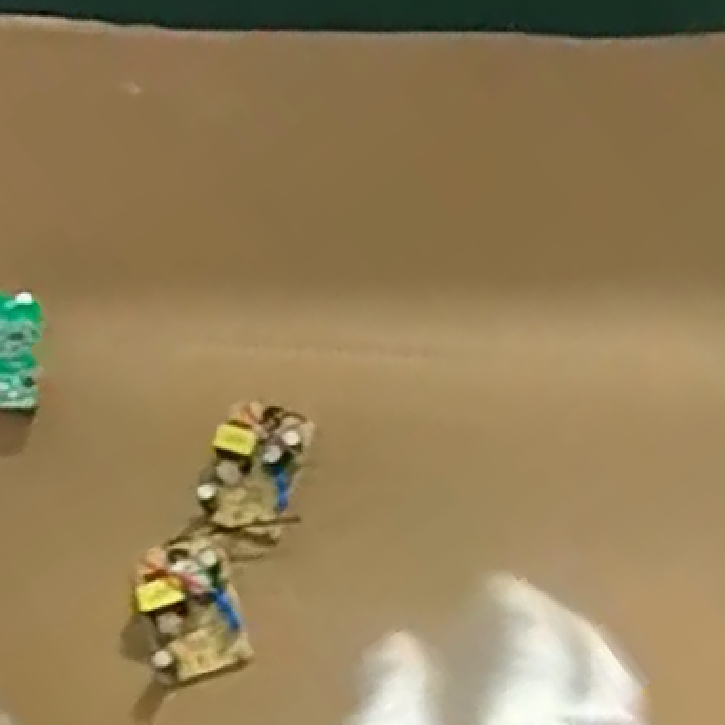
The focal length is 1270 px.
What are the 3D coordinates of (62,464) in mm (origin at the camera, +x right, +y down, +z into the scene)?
(-128, 43, 536)

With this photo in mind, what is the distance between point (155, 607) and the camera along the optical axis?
47.1cm

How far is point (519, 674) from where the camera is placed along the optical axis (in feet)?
1.21

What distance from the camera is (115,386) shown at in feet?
1.80

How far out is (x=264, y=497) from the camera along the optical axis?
49.6cm

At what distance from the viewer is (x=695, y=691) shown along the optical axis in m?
0.47

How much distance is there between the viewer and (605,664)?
0.38m

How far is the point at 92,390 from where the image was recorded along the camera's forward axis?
1.788 feet

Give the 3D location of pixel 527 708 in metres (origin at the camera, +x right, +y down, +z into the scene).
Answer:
(0.045, 0.094, 0.360)

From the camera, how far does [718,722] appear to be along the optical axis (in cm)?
46.5

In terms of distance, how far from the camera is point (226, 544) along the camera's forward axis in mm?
491

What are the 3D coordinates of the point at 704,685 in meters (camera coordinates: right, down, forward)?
(0.121, 0.114, 0.470)

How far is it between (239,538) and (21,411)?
0.338 ft
